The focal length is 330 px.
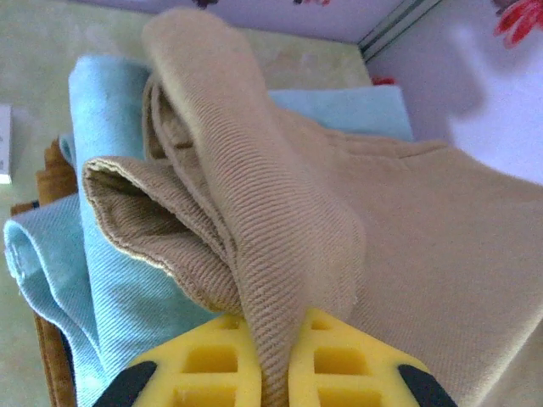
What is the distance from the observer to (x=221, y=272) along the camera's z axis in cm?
8.6

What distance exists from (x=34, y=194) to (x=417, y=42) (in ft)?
1.78

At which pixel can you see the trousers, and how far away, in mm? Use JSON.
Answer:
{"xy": [271, 254], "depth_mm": 80}

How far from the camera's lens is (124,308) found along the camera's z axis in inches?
4.49

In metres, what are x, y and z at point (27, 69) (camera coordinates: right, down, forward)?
(-0.197, -0.108, 0.266)

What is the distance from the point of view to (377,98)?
320 mm

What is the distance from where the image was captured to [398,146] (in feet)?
0.95

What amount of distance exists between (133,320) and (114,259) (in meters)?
0.02

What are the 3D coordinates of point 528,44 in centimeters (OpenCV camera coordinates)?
(32.0, -19.8, 41.3)

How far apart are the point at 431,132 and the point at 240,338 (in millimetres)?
540

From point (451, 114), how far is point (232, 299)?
52.3 cm

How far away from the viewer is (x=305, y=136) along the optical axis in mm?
242

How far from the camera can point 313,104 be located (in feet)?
0.91

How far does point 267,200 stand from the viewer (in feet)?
0.29

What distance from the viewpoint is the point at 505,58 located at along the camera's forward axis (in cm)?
43.3

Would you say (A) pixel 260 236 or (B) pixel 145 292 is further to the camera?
(B) pixel 145 292

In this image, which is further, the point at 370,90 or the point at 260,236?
the point at 370,90

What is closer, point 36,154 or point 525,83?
point 36,154
